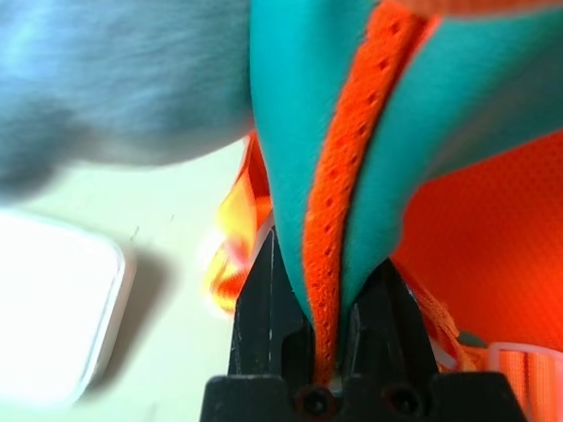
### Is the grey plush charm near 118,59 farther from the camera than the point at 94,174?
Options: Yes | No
No

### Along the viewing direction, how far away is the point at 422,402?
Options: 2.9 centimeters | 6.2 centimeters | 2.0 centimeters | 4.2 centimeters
6.2 centimeters

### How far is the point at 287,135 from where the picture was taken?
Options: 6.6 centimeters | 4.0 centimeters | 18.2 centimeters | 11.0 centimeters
6.6 centimeters

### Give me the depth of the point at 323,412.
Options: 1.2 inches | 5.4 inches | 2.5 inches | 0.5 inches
2.5 inches

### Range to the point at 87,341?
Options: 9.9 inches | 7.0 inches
9.9 inches

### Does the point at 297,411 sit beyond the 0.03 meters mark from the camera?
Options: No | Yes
Yes

